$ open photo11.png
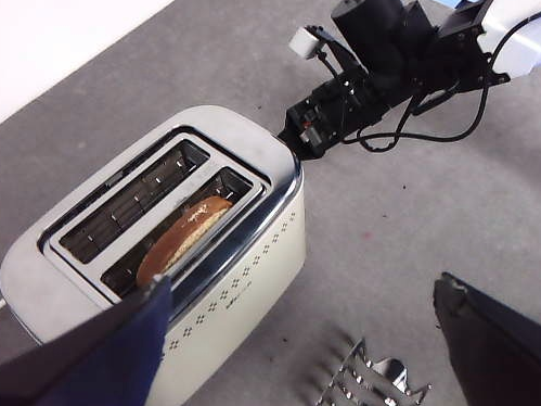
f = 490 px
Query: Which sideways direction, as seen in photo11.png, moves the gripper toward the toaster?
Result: left
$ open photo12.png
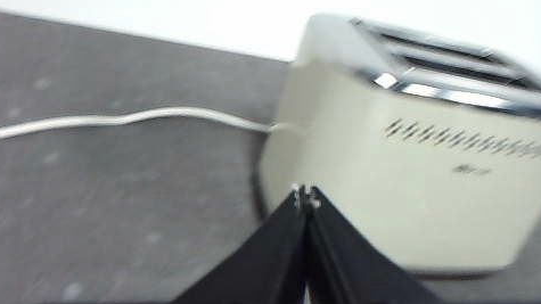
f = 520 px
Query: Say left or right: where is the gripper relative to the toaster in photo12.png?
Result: left
